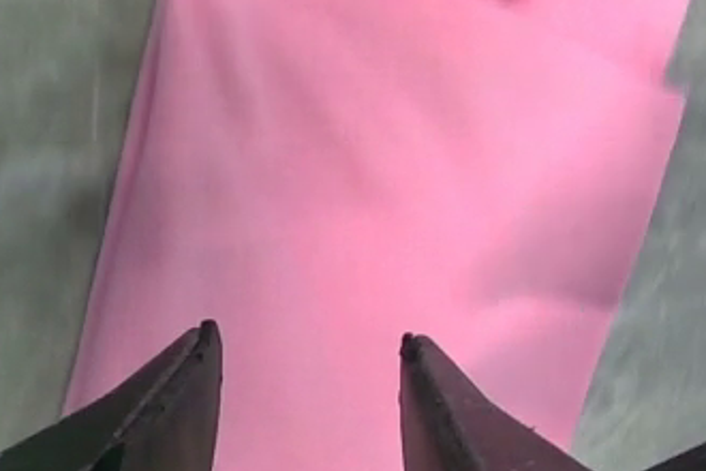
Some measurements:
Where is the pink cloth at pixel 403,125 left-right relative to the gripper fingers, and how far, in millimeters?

right by 24 millimeters

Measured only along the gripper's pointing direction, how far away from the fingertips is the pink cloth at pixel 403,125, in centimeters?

approximately 12.5 centimeters

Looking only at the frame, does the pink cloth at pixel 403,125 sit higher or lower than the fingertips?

higher

